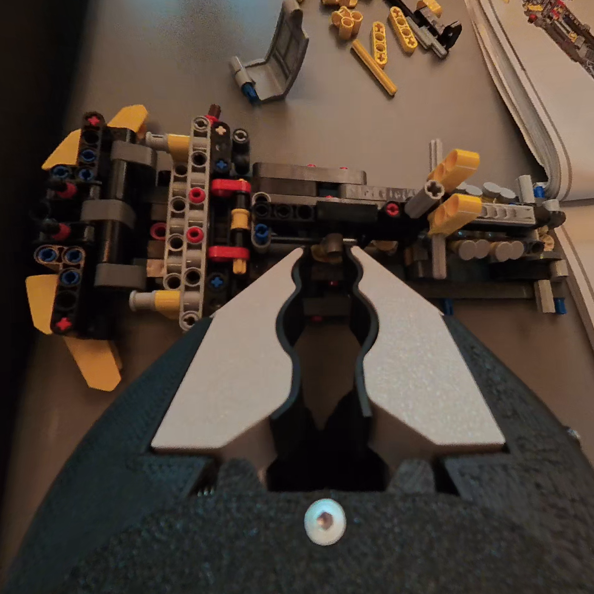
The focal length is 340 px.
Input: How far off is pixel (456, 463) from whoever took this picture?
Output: roughly 5.9 cm
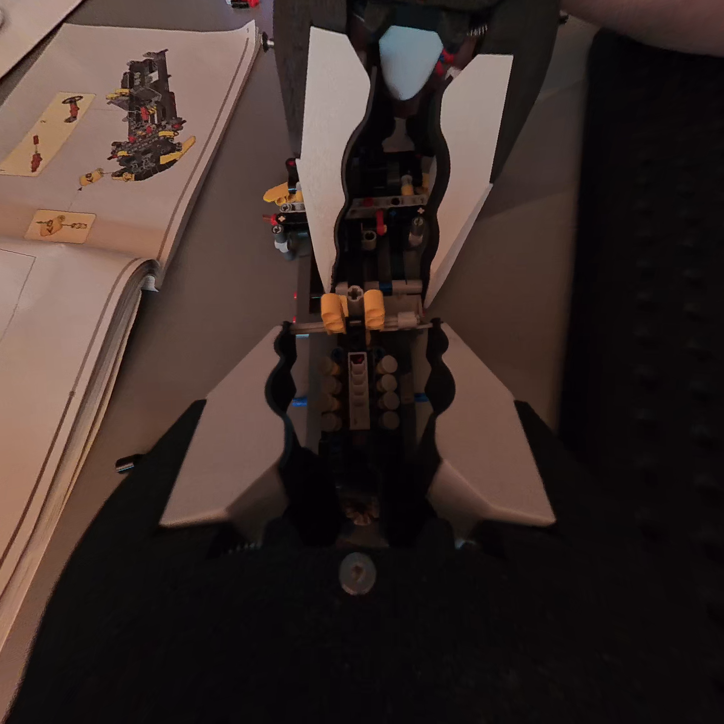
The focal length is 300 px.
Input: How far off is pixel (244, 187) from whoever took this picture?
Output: roughly 22.0 cm
